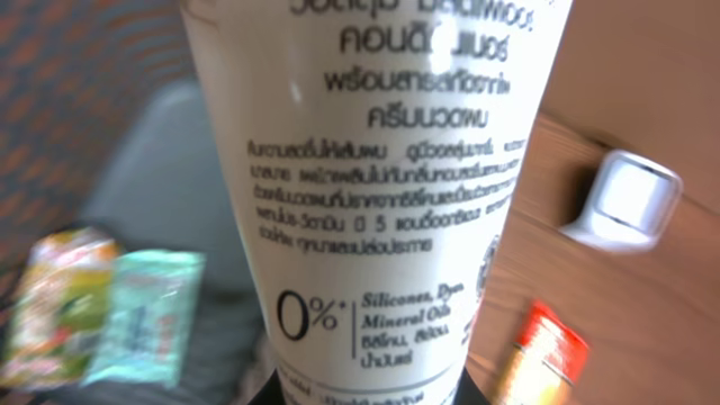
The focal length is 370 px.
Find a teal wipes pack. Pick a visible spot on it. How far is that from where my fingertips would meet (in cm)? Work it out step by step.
Where the fingertips would meet: pixel (358, 332), depth ≈ 9.5 cm
Teal wipes pack: pixel (155, 280), depth ≈ 37.5 cm
Forward = object depth - fingertip depth = 37.5 - 9.5 = 28.0 cm
Right of the fingertips ≈ -21.2 cm
Down from the fingertips ≈ 4.6 cm
Total distance = √(forward² + right² + down²) = √(28.0² + (-21.2)² + 4.6²) = 35.4 cm
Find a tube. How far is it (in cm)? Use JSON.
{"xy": [374, 95], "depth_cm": 4.1}
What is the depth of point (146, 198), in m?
0.40
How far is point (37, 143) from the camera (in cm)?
28.9
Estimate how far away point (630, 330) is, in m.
0.56
